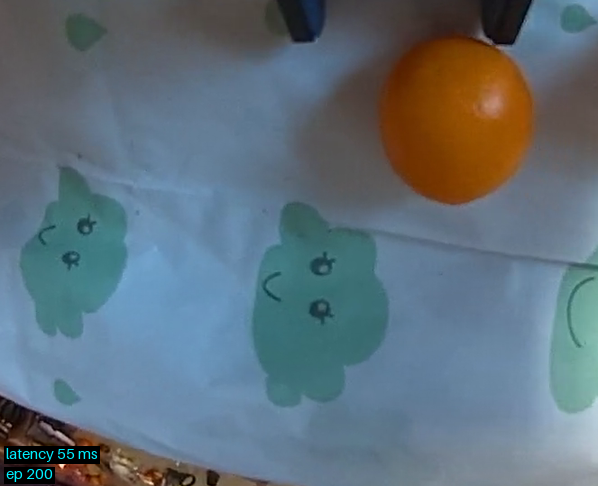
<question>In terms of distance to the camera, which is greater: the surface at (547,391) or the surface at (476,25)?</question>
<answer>surface at (547,391)</answer>
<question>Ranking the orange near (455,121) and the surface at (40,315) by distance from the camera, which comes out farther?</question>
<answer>surface at (40,315)</answer>
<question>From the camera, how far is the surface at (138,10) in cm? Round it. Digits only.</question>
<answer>13</answer>
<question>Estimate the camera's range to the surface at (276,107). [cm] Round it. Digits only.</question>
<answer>15</answer>
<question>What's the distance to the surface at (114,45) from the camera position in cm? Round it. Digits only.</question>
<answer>14</answer>
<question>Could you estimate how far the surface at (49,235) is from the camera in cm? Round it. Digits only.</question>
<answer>19</answer>
